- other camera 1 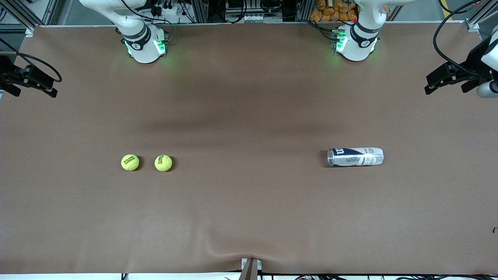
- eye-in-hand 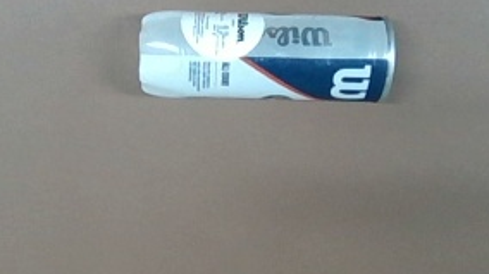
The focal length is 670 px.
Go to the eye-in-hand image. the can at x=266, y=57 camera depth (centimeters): 55.1
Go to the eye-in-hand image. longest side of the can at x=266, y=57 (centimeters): 21.3
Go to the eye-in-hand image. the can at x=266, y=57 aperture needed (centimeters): 7.0
